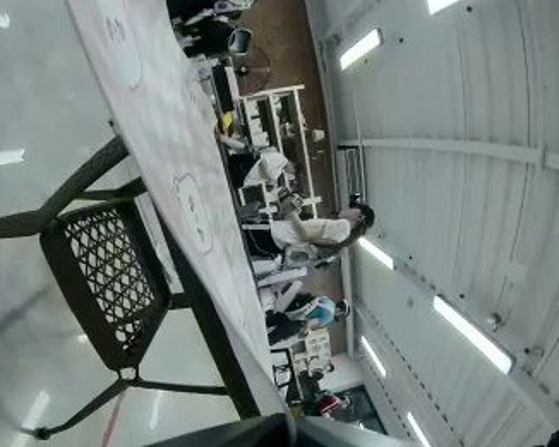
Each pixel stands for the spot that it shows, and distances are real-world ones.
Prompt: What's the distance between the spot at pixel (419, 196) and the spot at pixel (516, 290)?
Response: 1.30 metres

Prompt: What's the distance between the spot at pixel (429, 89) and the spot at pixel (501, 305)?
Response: 2.08 metres

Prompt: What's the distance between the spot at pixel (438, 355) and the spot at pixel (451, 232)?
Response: 1.67 metres

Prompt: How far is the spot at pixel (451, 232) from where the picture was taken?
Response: 2.30 metres, roughly.

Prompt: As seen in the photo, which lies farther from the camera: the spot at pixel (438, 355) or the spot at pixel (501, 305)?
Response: It's the spot at pixel (438, 355).

